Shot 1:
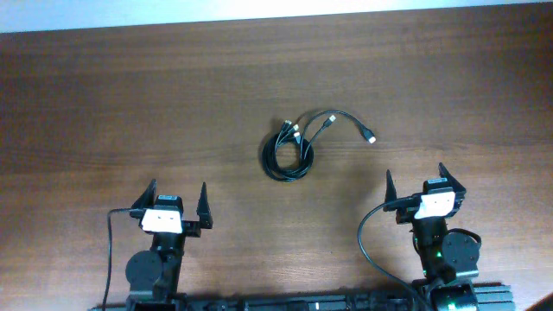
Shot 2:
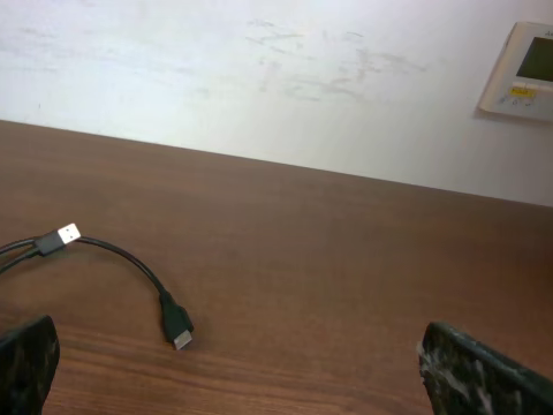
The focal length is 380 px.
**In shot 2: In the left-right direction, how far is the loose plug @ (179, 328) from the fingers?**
5.0 centimetres left

